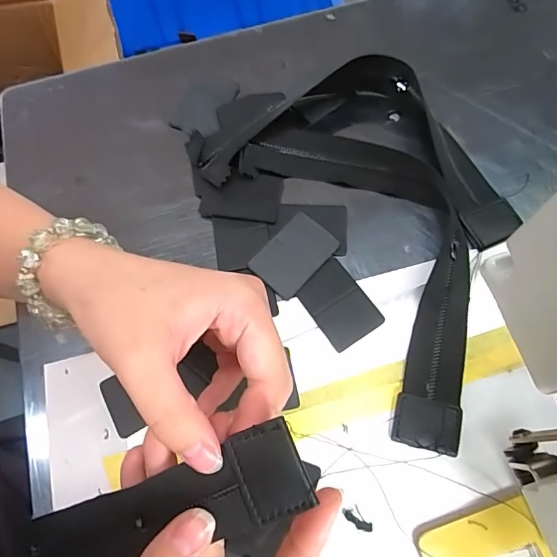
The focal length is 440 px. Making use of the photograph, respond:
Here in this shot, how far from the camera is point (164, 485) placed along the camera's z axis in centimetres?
17.6

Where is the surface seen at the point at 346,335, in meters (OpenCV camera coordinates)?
(0.040, 0.034, 0.260)

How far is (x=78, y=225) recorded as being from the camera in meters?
0.217

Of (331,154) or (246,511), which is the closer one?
(246,511)

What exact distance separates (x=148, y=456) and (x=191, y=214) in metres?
0.165

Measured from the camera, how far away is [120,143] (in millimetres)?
321

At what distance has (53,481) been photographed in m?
0.242

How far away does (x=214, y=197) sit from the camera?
29.5cm

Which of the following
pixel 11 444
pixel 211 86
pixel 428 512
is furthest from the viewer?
pixel 11 444

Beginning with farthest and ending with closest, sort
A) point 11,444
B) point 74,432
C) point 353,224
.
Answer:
1. point 11,444
2. point 353,224
3. point 74,432

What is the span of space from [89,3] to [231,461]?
2.369ft

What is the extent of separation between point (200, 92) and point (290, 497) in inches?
11.20

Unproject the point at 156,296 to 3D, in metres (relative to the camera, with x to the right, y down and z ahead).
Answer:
(-0.050, 0.008, 0.180)

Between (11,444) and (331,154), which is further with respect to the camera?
(11,444)

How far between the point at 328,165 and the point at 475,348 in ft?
0.494

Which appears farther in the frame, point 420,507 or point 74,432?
point 74,432

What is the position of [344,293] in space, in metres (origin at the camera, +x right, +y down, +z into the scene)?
(0.041, 0.009, 0.270)

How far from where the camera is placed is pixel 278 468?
0.167m

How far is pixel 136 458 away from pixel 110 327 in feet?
0.205

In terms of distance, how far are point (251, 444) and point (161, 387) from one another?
0.137 feet

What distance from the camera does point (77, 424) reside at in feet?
0.824

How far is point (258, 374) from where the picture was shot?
0.180 meters

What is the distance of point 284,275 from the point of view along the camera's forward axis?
27.3cm
